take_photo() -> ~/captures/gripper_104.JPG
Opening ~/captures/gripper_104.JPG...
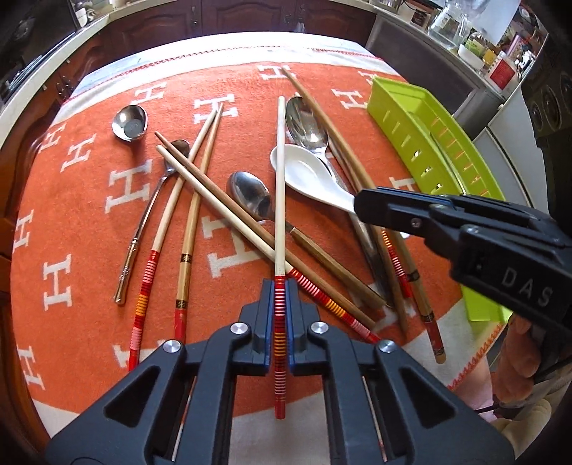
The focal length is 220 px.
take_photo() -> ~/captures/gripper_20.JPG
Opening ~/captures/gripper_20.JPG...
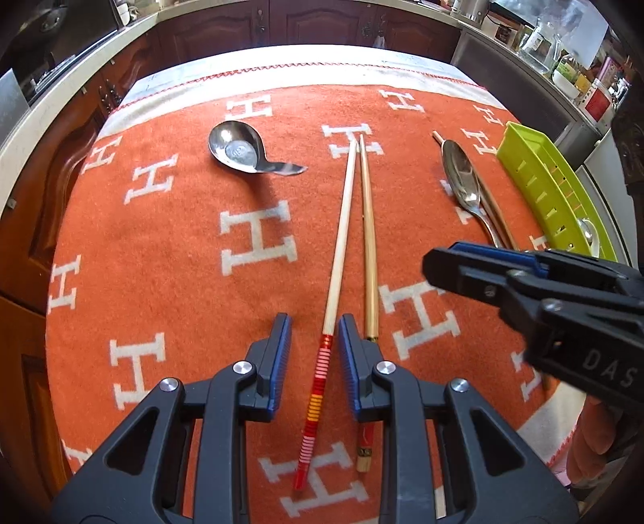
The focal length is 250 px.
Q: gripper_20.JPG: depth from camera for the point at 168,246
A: ~14.2 cm
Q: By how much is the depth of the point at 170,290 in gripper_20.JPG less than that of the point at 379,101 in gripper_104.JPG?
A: 8.0 cm
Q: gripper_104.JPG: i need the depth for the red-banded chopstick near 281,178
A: ~14.2 cm
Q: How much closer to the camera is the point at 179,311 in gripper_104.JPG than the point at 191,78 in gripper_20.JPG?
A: 13.3 cm
